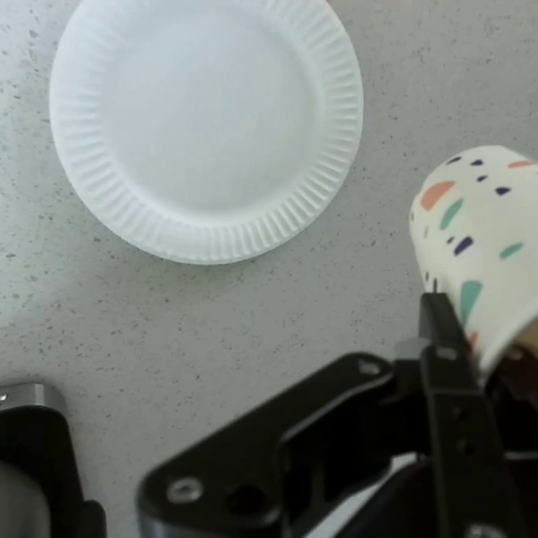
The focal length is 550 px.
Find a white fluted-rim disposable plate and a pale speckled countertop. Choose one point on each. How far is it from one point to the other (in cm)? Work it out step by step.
White fluted-rim disposable plate: at (214, 105), depth ≈ 40.0 cm
Pale speckled countertop: at (281, 322), depth ≈ 52.6 cm
Difference in the image plane ≈ 17.4 cm
Depth difference = 52.6 − 40.0 = 12.6 cm
Straight-line distance = √(difference in the image plane² + depth difference²) = √(17.4² + 12.6²) = 21.5 cm
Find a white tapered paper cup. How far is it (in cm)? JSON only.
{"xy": [520, 217], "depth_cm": 14.8}
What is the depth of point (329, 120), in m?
0.445
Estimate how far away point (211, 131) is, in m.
0.407
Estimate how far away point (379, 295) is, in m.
0.572
